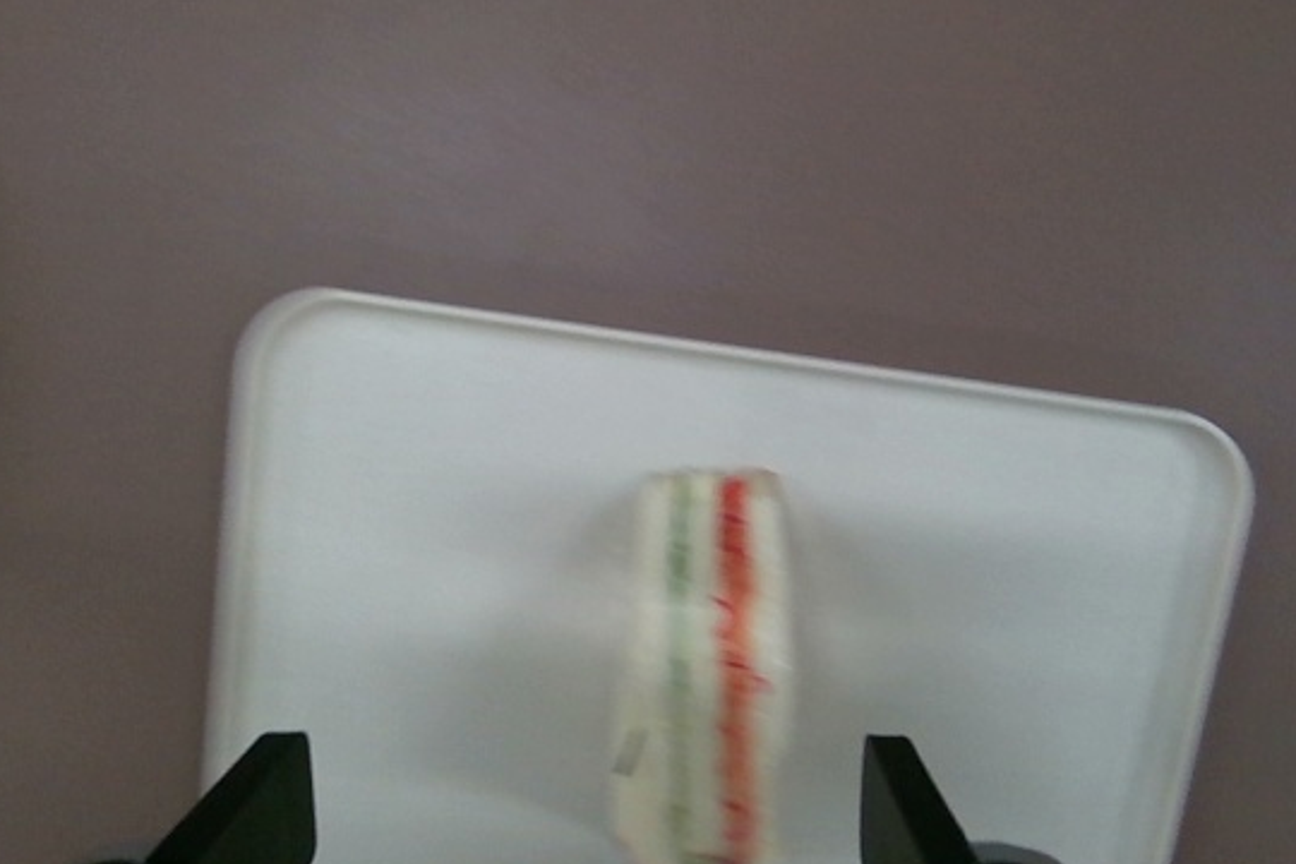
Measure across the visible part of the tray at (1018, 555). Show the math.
Actual span ≈ 38.9 cm
Edge pixels: (216, 610), (1193, 748)
Apparent span = √((1193 − 216)² + (748 − 610)²) = 987 px
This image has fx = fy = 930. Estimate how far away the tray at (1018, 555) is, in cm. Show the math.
Distance = focal length × actual span ÷ apparent span = 930 × 38.9 ÷ 987 = 36.7 cm
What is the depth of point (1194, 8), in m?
0.336
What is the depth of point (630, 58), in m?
0.337
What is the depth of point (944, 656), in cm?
36.4
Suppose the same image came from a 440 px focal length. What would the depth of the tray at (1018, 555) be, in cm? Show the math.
Distance = focal length × actual span ÷ apparent span = 440 × 38.9 ÷ 987 = 17.3 cm
